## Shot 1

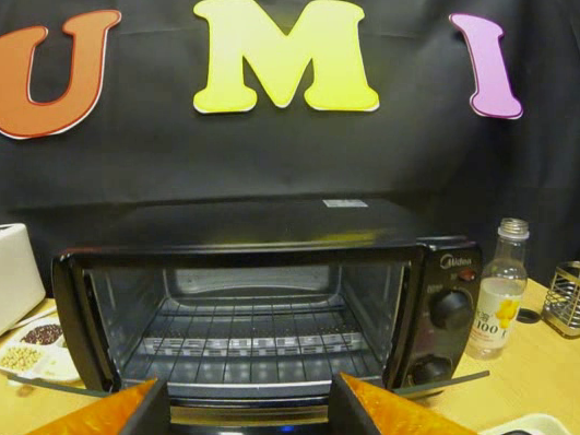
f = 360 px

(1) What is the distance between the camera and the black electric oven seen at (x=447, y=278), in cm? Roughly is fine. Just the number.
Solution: 23
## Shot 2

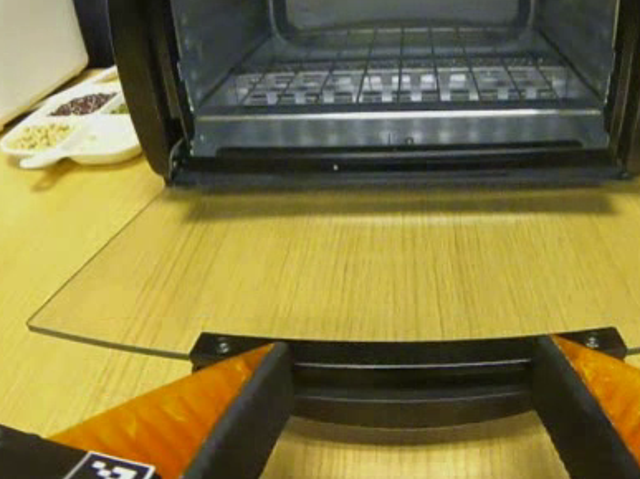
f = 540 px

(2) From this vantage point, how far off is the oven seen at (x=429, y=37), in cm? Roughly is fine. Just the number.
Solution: 40
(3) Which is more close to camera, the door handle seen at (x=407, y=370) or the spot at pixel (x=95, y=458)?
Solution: spot at pixel (x=95, y=458)
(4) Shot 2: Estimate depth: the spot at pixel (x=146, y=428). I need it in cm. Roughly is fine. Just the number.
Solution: 11
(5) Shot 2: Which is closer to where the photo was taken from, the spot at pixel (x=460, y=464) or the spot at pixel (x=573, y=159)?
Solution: spot at pixel (x=460, y=464)
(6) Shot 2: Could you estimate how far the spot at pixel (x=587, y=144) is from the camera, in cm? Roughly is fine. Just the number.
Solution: 26
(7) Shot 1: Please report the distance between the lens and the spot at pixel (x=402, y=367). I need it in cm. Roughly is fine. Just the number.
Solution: 25
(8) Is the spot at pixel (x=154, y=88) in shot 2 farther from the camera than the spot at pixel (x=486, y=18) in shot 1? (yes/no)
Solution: no
